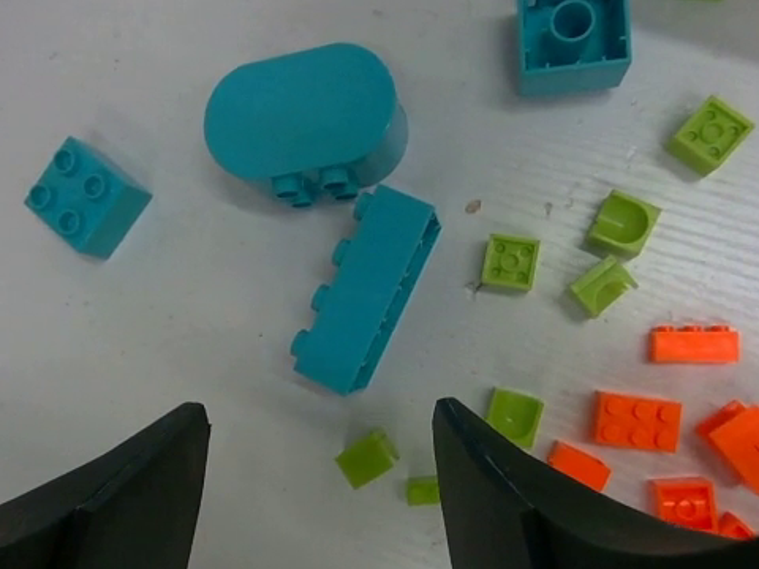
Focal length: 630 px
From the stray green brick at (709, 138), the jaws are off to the left as seen in the photo.
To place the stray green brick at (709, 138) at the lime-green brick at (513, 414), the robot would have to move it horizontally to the left in the image.
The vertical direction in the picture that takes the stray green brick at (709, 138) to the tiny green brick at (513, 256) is down.
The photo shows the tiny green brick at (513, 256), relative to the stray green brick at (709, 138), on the left.
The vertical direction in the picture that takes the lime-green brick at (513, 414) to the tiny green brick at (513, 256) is up.
